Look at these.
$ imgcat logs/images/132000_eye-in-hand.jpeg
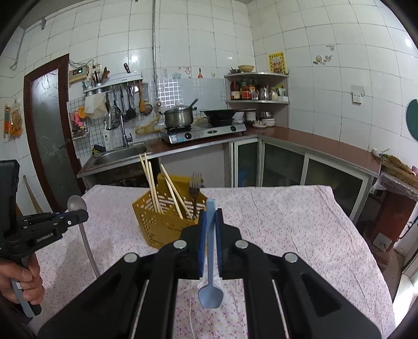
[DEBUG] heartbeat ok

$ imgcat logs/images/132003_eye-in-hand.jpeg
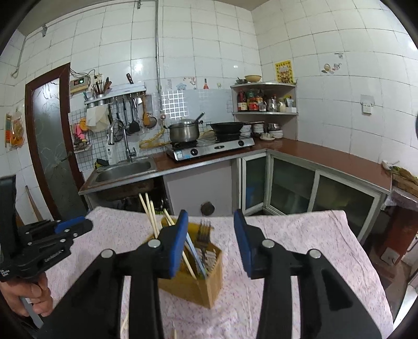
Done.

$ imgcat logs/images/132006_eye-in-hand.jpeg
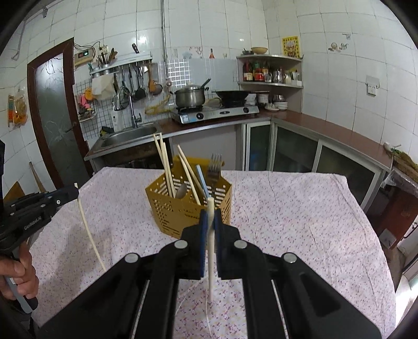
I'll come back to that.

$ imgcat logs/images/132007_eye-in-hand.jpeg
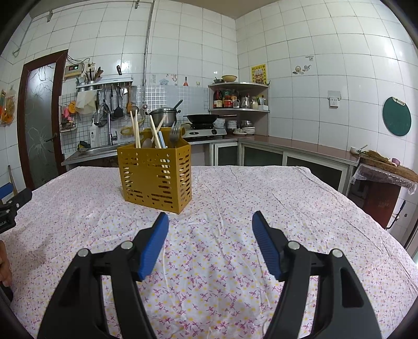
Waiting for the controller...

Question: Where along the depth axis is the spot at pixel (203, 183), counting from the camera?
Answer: Estimated at 45.9 cm.

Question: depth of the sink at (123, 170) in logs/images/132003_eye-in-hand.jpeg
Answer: 116.9 cm or so.

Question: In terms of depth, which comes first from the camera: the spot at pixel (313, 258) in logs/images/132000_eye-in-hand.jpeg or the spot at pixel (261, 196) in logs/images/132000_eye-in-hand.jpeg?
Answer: The spot at pixel (313, 258) in logs/images/132000_eye-in-hand.jpeg is closer to the camera.

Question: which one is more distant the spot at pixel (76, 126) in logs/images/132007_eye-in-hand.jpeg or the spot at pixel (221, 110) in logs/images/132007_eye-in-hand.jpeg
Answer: It's the spot at pixel (221, 110) in logs/images/132007_eye-in-hand.jpeg.

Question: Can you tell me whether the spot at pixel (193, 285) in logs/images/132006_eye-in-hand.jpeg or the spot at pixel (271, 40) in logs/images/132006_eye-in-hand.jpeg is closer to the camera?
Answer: The spot at pixel (193, 285) in logs/images/132006_eye-in-hand.jpeg is in front.

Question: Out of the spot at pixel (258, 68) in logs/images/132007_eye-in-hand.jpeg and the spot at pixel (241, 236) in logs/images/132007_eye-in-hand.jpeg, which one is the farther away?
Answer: It's the spot at pixel (258, 68) in logs/images/132007_eye-in-hand.jpeg.

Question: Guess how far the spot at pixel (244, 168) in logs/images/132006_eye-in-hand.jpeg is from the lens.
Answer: 146.9 cm or so.

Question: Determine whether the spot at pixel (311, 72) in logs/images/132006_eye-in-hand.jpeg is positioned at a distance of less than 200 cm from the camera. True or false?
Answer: True

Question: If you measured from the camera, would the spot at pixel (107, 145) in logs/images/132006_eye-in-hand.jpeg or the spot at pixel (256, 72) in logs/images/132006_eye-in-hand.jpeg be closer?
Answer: The spot at pixel (107, 145) in logs/images/132006_eye-in-hand.jpeg, I think.

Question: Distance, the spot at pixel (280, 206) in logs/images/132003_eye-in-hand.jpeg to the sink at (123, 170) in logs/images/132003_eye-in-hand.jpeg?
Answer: I get 144.7 cm.

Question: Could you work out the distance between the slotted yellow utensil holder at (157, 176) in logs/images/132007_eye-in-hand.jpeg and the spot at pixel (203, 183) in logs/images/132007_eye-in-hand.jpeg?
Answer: Just about 17.9 cm.

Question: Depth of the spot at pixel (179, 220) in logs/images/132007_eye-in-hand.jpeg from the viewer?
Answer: Looks like 28.4 cm.

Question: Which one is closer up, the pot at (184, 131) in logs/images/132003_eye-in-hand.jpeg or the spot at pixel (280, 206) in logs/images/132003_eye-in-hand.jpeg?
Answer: Closer: the pot at (184, 131) in logs/images/132003_eye-in-hand.jpeg

